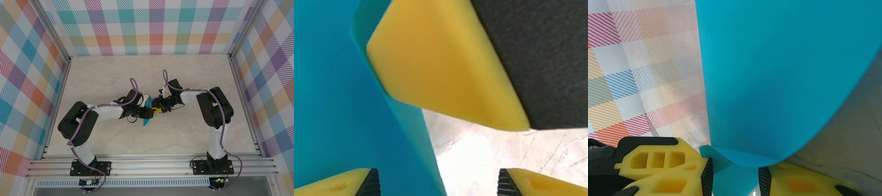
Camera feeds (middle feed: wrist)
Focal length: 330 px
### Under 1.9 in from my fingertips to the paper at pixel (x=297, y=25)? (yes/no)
no

